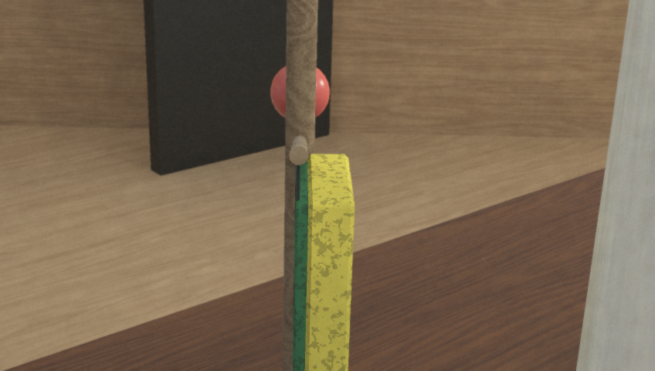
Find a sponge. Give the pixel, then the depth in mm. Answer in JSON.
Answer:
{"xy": [323, 264], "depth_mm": 479}

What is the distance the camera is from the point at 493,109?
332.3 cm

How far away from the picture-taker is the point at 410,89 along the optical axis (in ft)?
10.80

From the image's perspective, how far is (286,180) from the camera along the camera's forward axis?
635 millimetres

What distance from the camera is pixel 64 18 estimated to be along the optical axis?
3186 millimetres

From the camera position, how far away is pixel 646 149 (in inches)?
8.79

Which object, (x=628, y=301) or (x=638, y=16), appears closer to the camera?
(x=628, y=301)

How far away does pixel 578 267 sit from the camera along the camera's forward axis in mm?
1038

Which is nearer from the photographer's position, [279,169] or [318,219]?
[318,219]

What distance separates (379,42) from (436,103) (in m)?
0.28

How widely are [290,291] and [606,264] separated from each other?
12.81 inches

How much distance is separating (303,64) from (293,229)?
11.1cm

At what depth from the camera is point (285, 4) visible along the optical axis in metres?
3.03

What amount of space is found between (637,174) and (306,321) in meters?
0.27

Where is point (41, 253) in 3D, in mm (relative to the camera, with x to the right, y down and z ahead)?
(-708, 169, 2446)

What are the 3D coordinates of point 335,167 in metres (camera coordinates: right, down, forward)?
(0.004, -0.009, 0.509)

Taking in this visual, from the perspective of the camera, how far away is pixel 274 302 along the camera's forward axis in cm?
95.0

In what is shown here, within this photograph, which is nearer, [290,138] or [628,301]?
[628,301]
